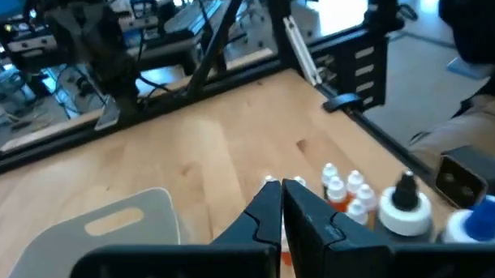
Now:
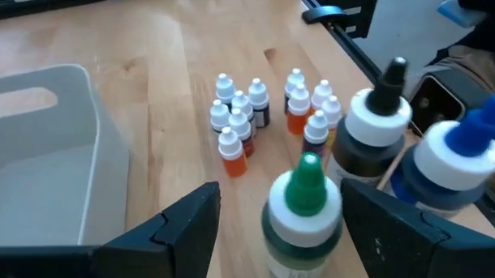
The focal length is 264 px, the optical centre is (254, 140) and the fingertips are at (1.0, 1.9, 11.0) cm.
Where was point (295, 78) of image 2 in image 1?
[329, 170]
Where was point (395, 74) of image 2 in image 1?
[407, 183]
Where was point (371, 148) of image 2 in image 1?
[405, 237]
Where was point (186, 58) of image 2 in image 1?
[231, 158]
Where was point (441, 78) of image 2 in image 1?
[457, 157]
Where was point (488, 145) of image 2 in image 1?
out of view
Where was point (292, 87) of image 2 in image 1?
[328, 179]
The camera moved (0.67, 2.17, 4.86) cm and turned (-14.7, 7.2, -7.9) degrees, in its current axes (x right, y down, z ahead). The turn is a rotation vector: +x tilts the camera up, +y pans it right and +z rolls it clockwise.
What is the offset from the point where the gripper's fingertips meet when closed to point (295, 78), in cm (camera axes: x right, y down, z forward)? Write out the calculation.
In image 1: (329, 170)
Lens distortion: small
Corrected for the turn = (329, 170) rotated by (14.7, -7.2, 7.9) degrees = (294, 110)
Shift in y = 110 - 78 = 32 px
Pixels from centre = 110 - 140 = -30 px
Depth = (focal length · move down - pixels from centre · move ahead) / shift = (264 · 2.17 - (-30) · 4.86) / 32 = (572.88 - (-145.8)) / 32 = 718.68 / 32 = 22.5 cm
Right of the camera = (x - centre x) · depth / focal length = (295 - 254) · 22.5 / 264 = 3.5 cm
Down from the camera = (y - centre y) · depth / focal length = (78 - 140) · 22.5 / 264 = -5.3 cm
Offset = (right, down, depth) - fingertips = (3.5, -5.3, 22.5) - (1.0, 1.9, 11.0) = (2.5, -7.2, 11.5) cm
Between the fingers? no
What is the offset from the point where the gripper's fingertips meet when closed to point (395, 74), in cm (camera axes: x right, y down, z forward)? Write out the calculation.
In image 1: (407, 183)
Lens distortion: small
Corrected for the turn = (407, 183) rotated by (14.7, -7.2, 7.9) degrees = (361, 131)
Shift in y = 131 - 74 = 57 px
Pixels from centre = 131 - 140 = -9 px
Depth = (focal length · move down - pixels from centre · move ahead) / shift = (264 · 2.17 - (-9) · 4.86) / 57 = (572.88 - (-43.74)) / 57 = 616.62 / 57 = 10.8 cm
Right of the camera = (x - centre x) · depth / focal length = (395 - 254) · 10.8 / 264 = 5.8 cm
Down from the camera = (y - centre y) · depth / focal length = (74 - 140) · 10.8 / 264 = -2.7 cm
Offset = (right, down, depth) - fingertips = (5.8, -2.7, 10.8) - (1.0, 1.9, 11.0) = (4.8, -4.6, -0.2) cm
Between the fingers? no
